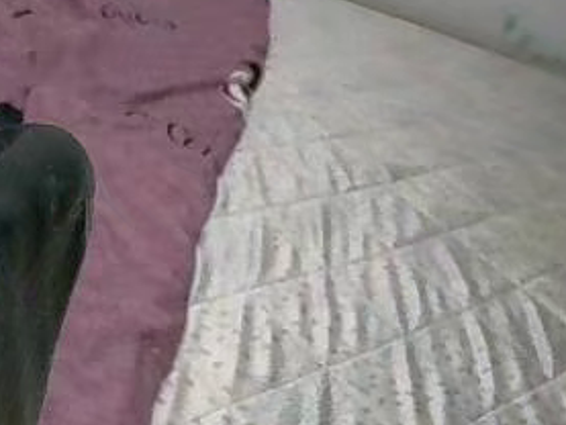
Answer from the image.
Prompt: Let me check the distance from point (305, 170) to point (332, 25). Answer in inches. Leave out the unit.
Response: 18.8

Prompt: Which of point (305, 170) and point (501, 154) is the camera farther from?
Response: point (501, 154)

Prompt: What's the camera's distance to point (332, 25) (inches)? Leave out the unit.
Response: 51.0

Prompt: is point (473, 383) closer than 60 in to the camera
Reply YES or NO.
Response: YES

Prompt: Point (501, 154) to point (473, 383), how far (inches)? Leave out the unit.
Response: 18.8

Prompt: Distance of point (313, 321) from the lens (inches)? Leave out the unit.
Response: 27.5

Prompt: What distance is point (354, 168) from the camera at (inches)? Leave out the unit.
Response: 36.8

